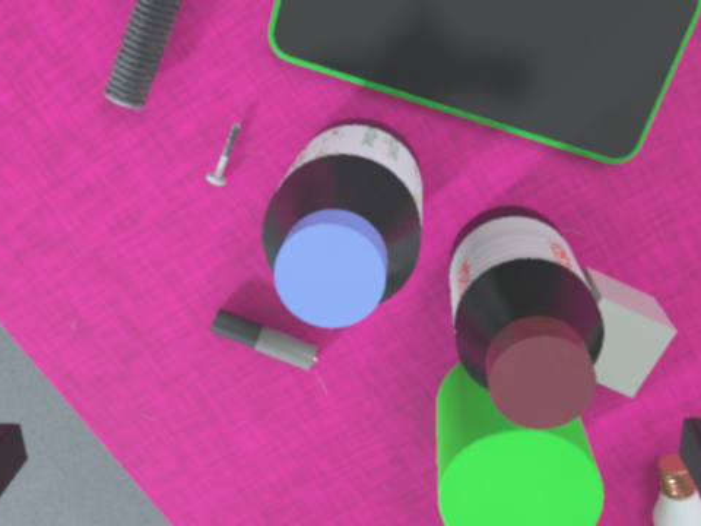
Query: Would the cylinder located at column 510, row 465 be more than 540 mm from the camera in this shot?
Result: no
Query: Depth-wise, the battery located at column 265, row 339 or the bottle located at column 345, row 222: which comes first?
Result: The bottle is closer.
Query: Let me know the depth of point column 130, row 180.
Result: That's 311 mm.
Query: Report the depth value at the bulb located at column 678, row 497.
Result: Its depth is about 321 mm.
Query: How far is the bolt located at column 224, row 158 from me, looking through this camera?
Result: It's 299 mm away.
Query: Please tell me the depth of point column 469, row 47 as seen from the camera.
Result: Close to 273 mm.
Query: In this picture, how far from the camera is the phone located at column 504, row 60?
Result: It's about 274 mm away.
